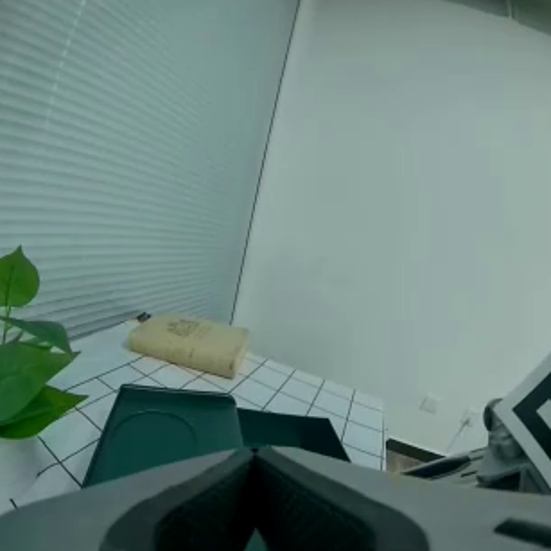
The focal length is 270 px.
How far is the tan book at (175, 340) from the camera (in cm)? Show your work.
True size ≈ 23.3 cm
Edges: (131, 331), (245, 355)
Apparent size = √((245 - 131)² + (355 - 331)²) = 116 px
Depth = focal length × true size / apparent size = 270 × 23.3 / 116 = 54.2 cm
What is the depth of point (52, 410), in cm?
18.8
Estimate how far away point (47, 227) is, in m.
0.422
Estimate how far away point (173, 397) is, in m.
0.304
